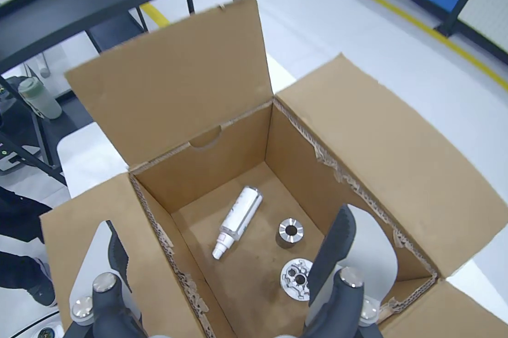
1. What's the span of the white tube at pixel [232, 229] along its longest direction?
13.4cm
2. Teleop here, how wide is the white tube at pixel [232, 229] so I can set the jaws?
3.8cm
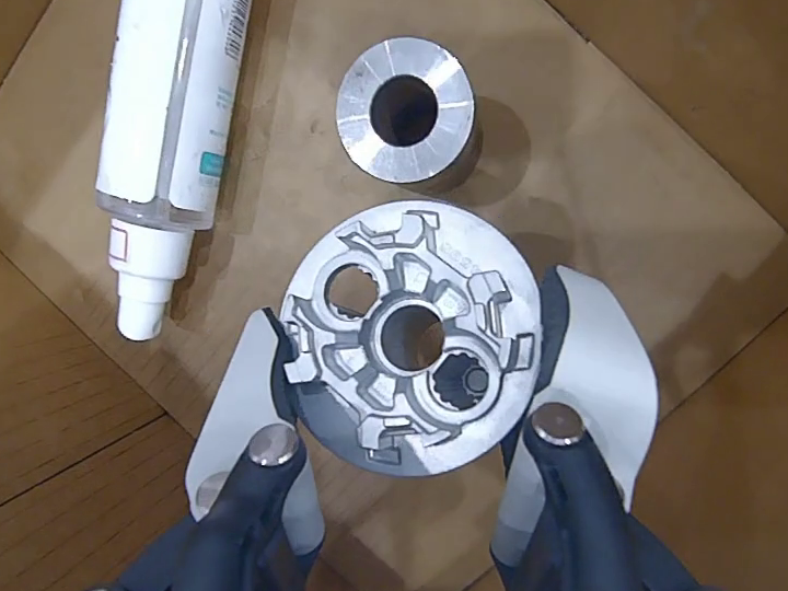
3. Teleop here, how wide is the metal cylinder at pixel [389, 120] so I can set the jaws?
3.9cm
